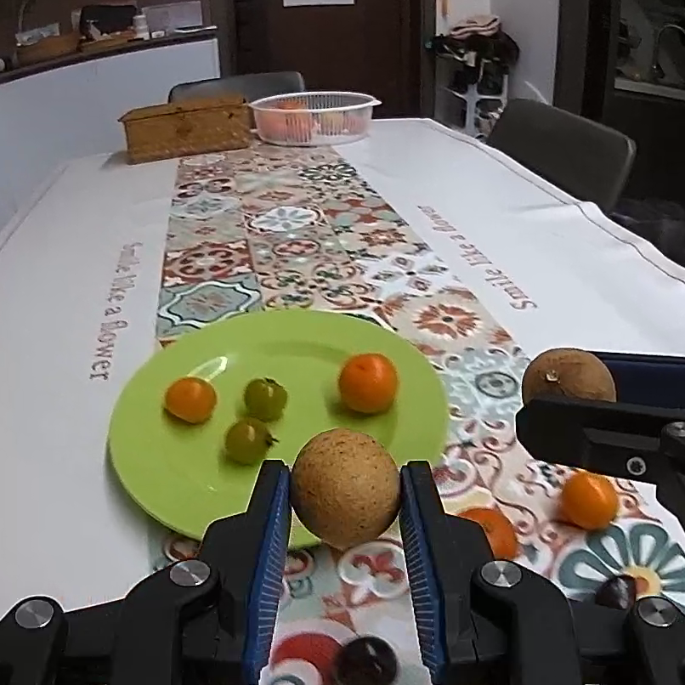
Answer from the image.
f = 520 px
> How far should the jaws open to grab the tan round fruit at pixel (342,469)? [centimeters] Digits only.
2.3
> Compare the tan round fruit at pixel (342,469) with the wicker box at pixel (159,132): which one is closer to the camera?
tan round fruit
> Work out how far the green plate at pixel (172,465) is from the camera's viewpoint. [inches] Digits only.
11.8
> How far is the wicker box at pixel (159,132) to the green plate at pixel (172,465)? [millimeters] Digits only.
829
